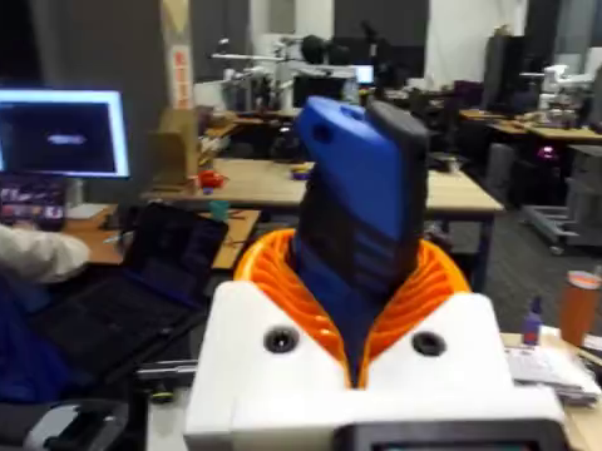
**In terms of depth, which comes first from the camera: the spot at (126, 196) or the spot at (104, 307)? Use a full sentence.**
Weighing the spot at (126, 196) against the spot at (104, 307) for camera distance, the nearer is the spot at (104, 307).

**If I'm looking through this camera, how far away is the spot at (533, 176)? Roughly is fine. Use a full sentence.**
Seen from the camera, the spot at (533, 176) lies at a depth of 4.8 m.

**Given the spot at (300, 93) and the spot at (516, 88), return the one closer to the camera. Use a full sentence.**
In this photo, of the spot at (300, 93) and the spot at (516, 88), the one closer to the camera is the spot at (300, 93).

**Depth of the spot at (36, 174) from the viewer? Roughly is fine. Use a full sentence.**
From the lens, the spot at (36, 174) is about 1.9 m away.

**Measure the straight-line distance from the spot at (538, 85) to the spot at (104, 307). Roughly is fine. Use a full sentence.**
The Euclidean distance from the spot at (538, 85) to the spot at (104, 307) measures 6.6 m.

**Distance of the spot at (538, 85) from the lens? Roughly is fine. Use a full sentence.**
The distance from the camera to the spot at (538, 85) is 6.1 m.

